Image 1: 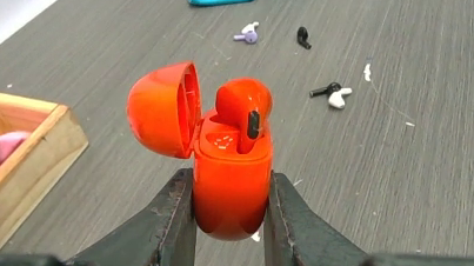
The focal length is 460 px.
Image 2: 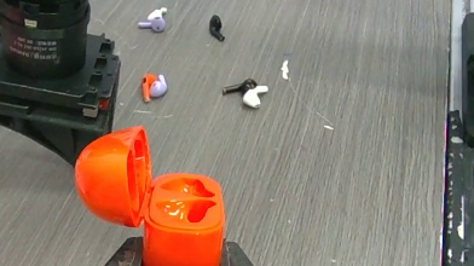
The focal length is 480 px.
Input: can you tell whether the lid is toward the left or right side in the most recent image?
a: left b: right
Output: a: left
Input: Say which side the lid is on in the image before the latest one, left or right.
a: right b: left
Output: b: left
